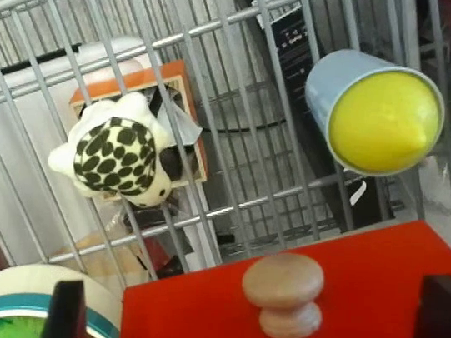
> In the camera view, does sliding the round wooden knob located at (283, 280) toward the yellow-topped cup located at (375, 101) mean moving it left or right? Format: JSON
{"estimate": "right"}
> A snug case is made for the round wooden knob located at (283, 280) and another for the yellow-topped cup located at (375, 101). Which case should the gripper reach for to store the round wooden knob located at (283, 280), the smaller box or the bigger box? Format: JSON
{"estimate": "the smaller box"}
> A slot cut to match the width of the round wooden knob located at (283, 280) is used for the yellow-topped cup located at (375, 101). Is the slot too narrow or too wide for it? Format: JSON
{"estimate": "too narrow"}
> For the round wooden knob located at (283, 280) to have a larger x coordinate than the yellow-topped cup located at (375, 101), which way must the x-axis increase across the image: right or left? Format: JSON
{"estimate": "left"}
